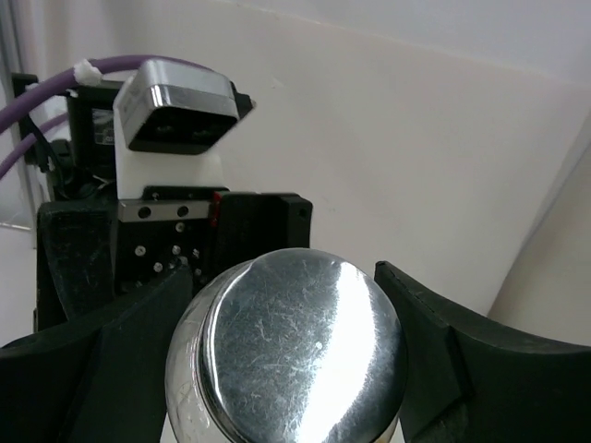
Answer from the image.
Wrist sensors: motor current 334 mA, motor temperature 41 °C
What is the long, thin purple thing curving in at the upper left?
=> A purple cable.
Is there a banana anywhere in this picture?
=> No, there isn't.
Is the spot at pixel (453, 116) at less than 110 cm from the camera? True or false?
=> true
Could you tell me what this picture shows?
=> A round object with a shiny silver top sits between two dark gripper fingers, with another robot arm carrying a silver camera and purple cable behind it against a pale background.
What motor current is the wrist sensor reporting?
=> 334 mA
